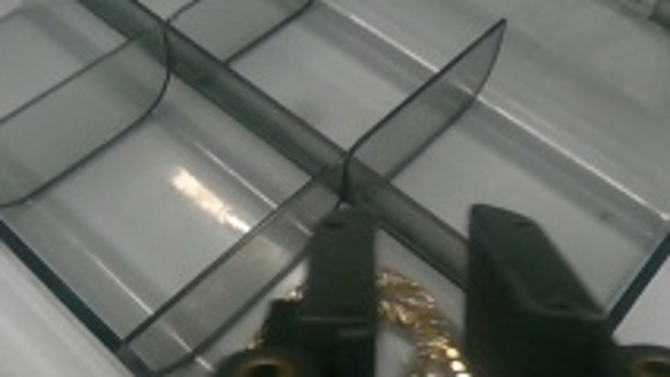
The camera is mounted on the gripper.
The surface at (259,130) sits 6.6 in from the camera.
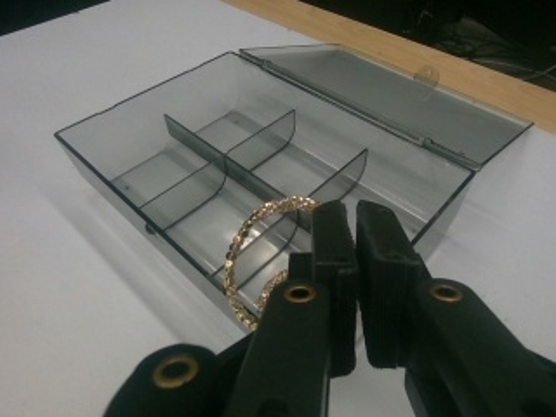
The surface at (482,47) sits 64.9 in from the camera.
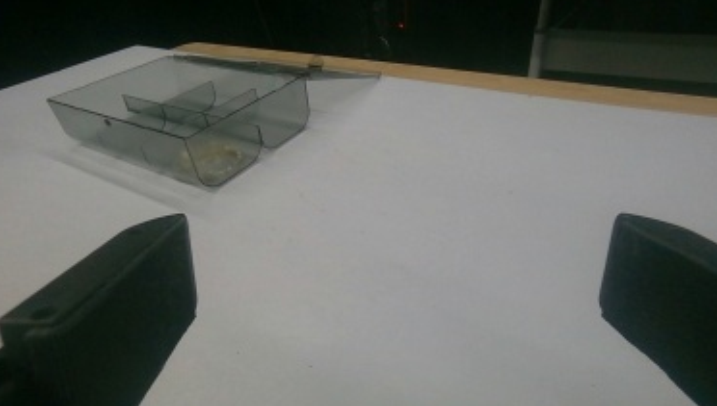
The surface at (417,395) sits 6.3 in from the camera.
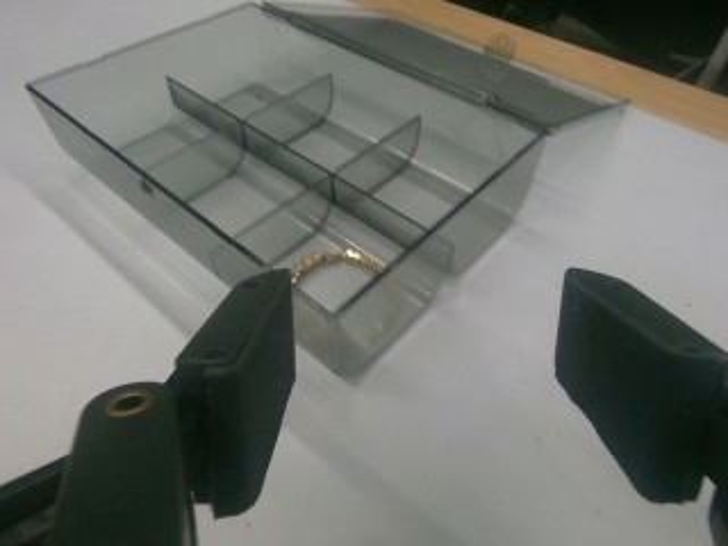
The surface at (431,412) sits 6.5 in from the camera.
